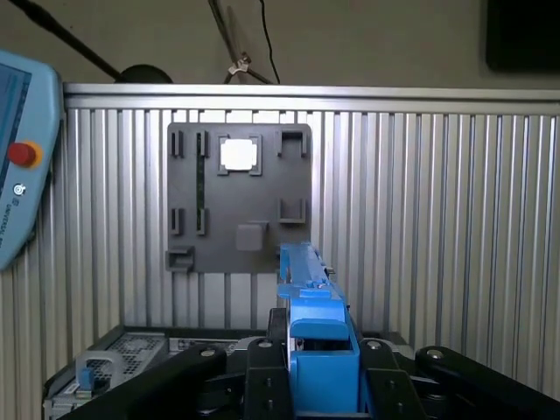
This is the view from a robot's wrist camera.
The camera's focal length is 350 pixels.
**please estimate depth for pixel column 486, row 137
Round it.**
51 cm

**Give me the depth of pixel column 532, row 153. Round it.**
51 cm

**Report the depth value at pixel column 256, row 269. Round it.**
50 cm

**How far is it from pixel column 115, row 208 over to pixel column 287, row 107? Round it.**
29 cm

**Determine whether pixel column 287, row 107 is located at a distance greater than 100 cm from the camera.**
No

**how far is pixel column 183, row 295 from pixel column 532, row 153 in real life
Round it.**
55 cm

